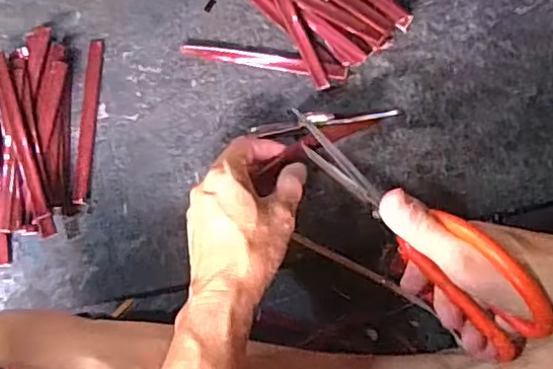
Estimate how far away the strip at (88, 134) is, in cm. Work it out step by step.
Edge pixels: (96, 39), (79, 208)
Real span ≈ 15.1 cm
Span in the image = √((96 − 79)² + (208 − 39)²) = 170 px
Focal length ≈ 620 px
Depth = focal length × real span ÷ span in the image = 620 × 15.1 ÷ 170 = 55.1 cm
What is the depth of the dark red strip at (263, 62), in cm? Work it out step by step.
Edge pixels: (181, 46), (347, 72)
Real span ≈ 14.8 cm
Span in the image = √((347 − 181)² + (72 − 46)²) = 168 px
Depth = focal length × real span ÷ span in the image = 620 × 14.8 ÷ 168 = 54.6 cm
